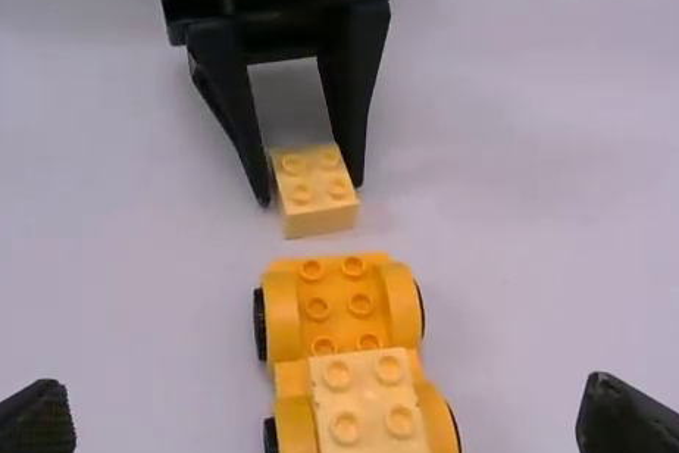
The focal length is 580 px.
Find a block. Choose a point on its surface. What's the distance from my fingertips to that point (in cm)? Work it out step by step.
Where the fingertips would meet: pixel (323, 409), depth ~ 9.5 cm
Block: pixel (319, 202), depth ~ 24.6 cm
Ahead = object depth - fingertip depth = 24.6 - 9.5 = 15.1 cm
Right of the fingertips ~ -0.1 cm
Down from the fingertips ~ -3.3 cm
Straight-line distance = sqrt(ahead**2 + right**2 + down**2) = sqrt(15.1**2 + (-0.1)**2 + (-3.3)**2) = 15.5 cm
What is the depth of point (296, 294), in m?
0.202
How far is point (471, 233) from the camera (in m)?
0.264
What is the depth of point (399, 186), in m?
0.278
